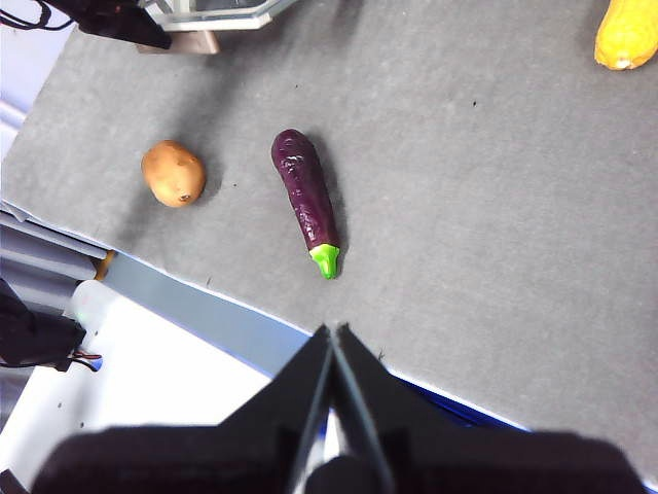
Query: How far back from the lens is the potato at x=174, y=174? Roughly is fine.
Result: Roughly 515 millimetres.
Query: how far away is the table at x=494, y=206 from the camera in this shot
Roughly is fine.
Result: Roughly 396 millimetres.
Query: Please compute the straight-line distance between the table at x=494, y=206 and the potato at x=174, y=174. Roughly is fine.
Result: Roughly 339 millimetres.
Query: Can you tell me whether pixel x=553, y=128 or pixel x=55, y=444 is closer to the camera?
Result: Pixel x=553, y=128.
